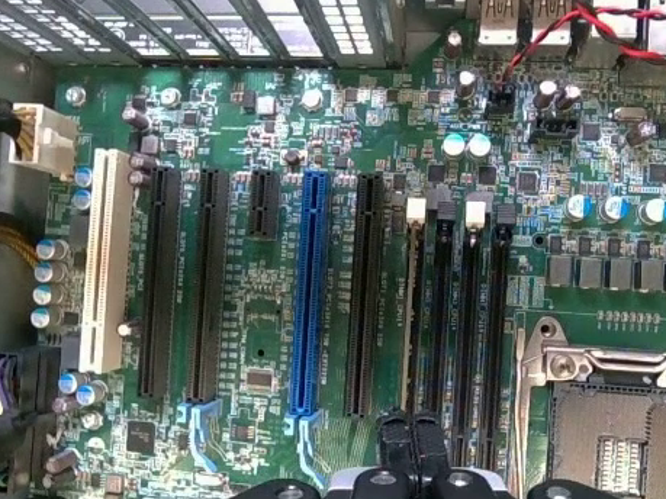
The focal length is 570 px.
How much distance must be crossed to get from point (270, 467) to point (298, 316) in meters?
0.061

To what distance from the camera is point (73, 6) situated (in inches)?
7.58

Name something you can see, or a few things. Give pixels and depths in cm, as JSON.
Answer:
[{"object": "empty processor socket", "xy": [624, 431], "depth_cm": 19.4}]

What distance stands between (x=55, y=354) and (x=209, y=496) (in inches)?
3.32

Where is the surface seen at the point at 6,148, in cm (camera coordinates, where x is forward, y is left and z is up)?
(23.1, 12.8, 3.9)

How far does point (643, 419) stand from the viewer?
0.635 feet

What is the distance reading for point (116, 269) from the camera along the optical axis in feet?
0.741

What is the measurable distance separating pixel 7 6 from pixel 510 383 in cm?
21.4

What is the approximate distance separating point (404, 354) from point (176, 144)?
0.402ft

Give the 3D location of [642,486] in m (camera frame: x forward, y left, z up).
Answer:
(0.192, -0.109, -0.084)

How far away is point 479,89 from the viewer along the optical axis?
21.4 cm

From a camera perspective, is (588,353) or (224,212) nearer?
(588,353)

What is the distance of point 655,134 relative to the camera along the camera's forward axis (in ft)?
0.633

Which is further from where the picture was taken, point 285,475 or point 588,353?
point 285,475

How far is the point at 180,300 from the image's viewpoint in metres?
0.229

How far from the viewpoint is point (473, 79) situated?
20.3cm

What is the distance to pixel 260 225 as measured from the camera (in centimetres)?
21.8
